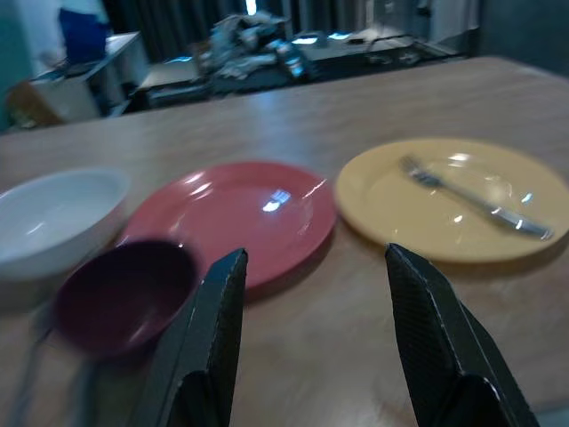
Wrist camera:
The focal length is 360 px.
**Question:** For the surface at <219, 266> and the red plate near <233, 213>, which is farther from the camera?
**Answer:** The red plate near <233, 213>, it's more distant.

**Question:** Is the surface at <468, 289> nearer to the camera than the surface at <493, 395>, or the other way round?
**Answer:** The surface at <493, 395> is closer to the camera.

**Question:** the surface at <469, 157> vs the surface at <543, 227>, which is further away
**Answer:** The farther one is the surface at <469, 157>.

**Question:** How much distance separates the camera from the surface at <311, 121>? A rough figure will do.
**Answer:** Maybe 546 mm.

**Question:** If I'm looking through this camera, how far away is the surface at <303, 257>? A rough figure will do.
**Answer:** The camera is 284 mm from the surface at <303, 257>.

